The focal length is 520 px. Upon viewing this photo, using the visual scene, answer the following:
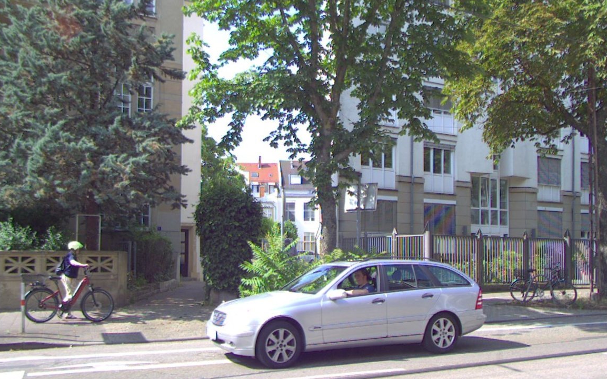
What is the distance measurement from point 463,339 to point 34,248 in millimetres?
12039

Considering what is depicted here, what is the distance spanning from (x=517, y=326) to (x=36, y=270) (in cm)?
1113

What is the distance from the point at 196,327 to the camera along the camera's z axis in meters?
10.5

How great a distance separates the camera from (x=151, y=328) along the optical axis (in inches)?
403

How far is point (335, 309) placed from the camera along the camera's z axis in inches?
286

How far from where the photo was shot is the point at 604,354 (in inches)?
297

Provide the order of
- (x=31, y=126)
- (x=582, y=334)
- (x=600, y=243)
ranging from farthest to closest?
(x=600, y=243) > (x=31, y=126) > (x=582, y=334)

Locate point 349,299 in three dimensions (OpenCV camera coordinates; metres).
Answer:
(0.66, 1.51, 7.34)

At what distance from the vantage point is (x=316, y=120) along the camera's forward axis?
516 inches

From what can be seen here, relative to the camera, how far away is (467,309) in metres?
8.29

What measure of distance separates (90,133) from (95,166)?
1270 mm

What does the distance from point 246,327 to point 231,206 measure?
765 centimetres

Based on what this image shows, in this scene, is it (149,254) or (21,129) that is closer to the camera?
(21,129)

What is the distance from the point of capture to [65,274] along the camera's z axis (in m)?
11.0

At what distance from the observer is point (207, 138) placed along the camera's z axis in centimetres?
4389

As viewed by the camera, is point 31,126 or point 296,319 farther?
point 31,126

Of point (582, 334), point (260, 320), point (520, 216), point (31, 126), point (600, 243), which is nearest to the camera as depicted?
point (260, 320)

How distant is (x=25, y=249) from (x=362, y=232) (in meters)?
13.4

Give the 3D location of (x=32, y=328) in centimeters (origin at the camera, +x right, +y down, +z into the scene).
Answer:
(-525, 257, 951)

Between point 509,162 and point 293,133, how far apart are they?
1847 centimetres

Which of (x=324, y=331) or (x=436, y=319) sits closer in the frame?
(x=324, y=331)

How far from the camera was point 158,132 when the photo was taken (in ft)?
43.9

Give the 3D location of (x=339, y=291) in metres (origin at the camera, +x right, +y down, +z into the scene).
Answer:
(0.49, 1.38, 7.24)
